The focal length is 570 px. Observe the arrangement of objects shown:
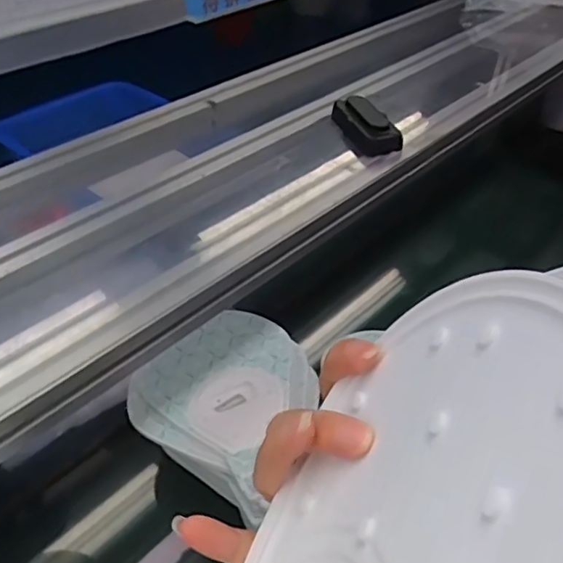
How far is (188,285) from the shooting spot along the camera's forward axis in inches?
19.55

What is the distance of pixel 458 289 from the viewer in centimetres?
18.9

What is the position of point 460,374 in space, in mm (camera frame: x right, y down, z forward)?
(55, 28, 171)

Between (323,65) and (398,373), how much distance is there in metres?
0.722

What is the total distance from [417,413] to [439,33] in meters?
0.991

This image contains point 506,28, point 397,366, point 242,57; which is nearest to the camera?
point 397,366

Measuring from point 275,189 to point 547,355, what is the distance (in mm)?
540

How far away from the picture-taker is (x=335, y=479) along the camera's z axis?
0.209 meters

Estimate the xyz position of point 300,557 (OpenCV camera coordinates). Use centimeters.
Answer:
(0.7, 9.7, 20.3)

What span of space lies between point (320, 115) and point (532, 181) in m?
0.775

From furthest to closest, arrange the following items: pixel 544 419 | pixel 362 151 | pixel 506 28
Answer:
1. pixel 506 28
2. pixel 362 151
3. pixel 544 419

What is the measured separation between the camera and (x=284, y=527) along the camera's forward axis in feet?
0.706

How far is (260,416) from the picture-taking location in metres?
0.613

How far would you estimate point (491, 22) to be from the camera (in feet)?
3.258

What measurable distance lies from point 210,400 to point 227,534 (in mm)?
428

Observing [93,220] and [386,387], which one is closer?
[386,387]

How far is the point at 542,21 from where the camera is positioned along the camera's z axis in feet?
3.247

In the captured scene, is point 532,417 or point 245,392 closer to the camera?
point 532,417

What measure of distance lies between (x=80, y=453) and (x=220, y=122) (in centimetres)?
46.2

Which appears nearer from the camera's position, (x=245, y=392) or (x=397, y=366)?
(x=397, y=366)

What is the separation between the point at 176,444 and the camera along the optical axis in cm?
60.1

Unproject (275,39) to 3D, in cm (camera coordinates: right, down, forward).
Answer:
(-1.5, -59.7, 137.9)

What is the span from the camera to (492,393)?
0.497 ft
